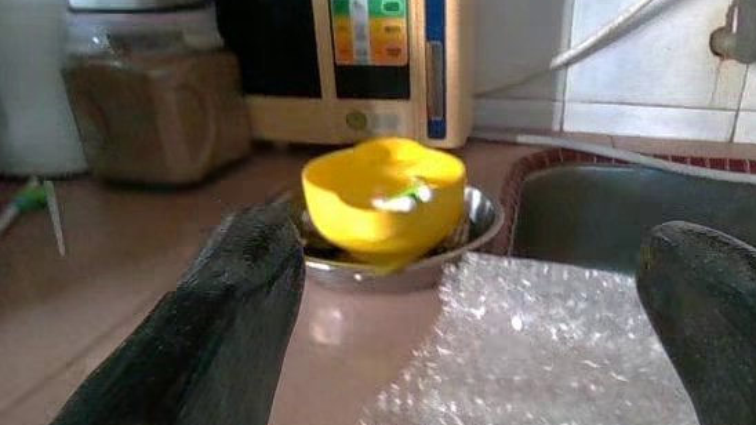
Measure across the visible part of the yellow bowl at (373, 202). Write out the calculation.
Physical size ≈ 10.2 cm
Endpoints: (306, 202), (462, 202)
Size in the image = 462 - 306 = 156 px
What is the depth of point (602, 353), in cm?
25.5
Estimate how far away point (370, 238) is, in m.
0.33
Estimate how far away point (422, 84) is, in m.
0.52
